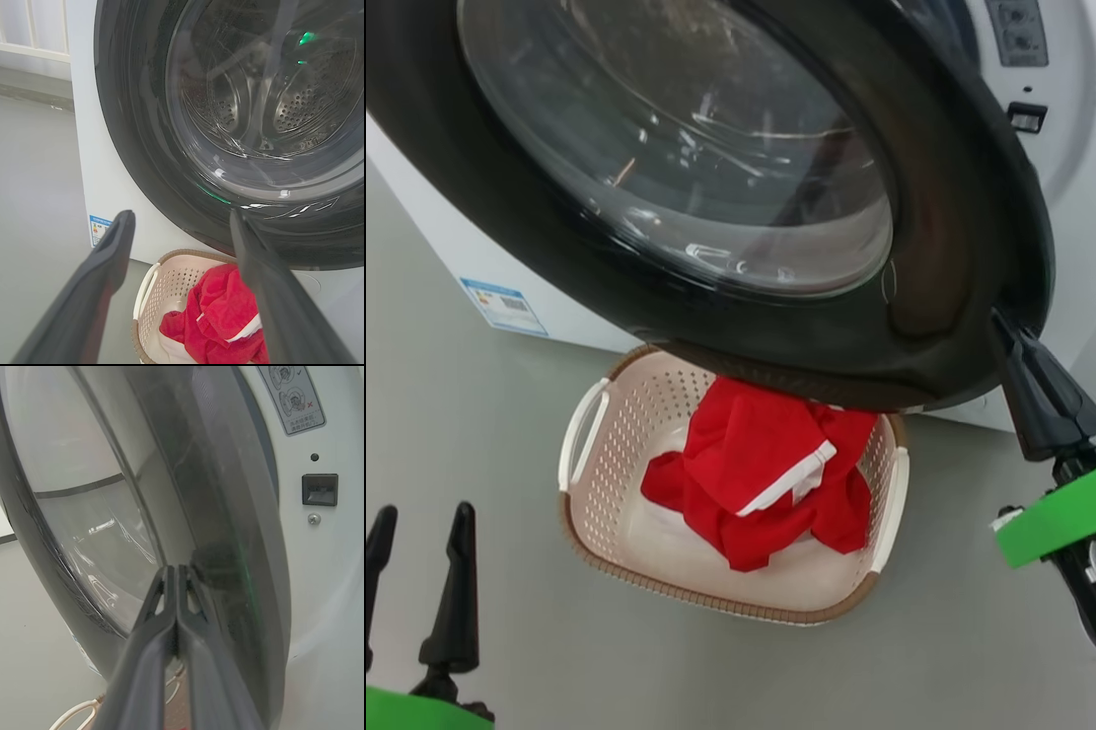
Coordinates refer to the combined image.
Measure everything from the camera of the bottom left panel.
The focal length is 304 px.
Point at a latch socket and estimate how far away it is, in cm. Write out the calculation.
Location: (318, 488)
Opposite edges: (320, 474), (320, 505)
Span in the image = 505 - 474 = 31 px
Physical span ≈ 2.2 cm
Depth = focal length · physical span / span in the image = 304 · 2.2 / 31 = 21.6 cm
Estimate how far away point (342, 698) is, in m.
0.253
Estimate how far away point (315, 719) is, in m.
0.285
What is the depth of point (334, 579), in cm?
22.8
